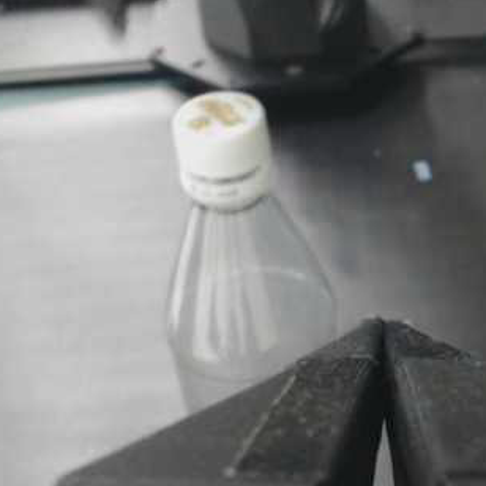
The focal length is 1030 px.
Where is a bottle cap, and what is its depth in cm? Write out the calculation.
Position in the image: (218, 128)
Endpoints: (214, 94), (233, 209)
Size in the image = √((233 − 214)² + (209 − 94)²) = 117 px
True size ≈ 4.1 cm
Depth = focal length × true size / size in the image = 1030 × 4.1 / 117 = 36.1 cm
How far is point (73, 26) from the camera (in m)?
0.920
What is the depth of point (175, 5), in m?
0.894
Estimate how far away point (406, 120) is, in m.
0.741
